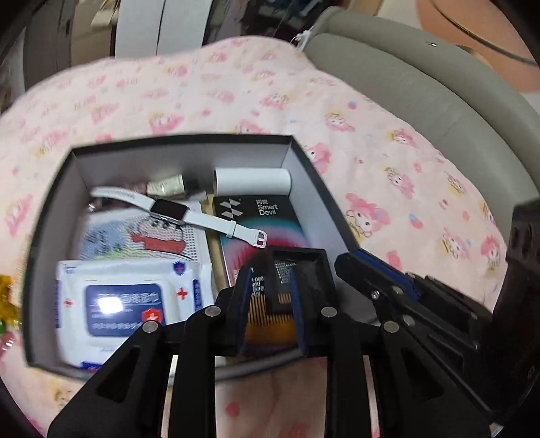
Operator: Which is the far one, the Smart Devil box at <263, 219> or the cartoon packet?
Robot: The Smart Devil box.
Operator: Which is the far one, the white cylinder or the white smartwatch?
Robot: The white cylinder.
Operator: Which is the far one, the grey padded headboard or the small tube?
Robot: The grey padded headboard.
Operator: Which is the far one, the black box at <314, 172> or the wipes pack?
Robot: The black box.
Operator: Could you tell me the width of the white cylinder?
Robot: Approximately 3.6cm.
